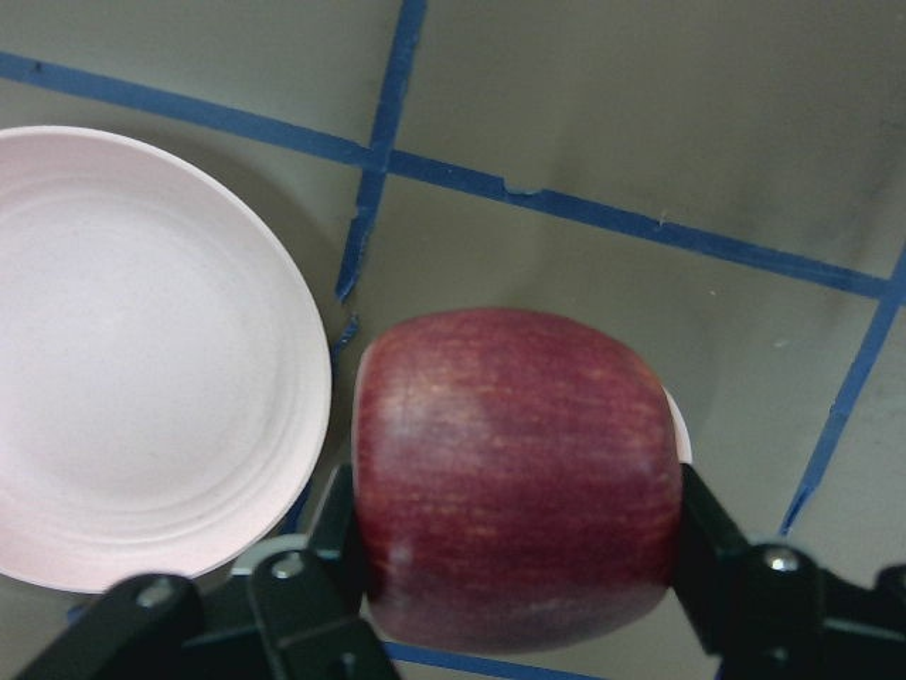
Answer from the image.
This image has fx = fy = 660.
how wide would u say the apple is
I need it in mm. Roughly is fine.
About 65 mm.
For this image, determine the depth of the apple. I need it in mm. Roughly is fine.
About 120 mm.
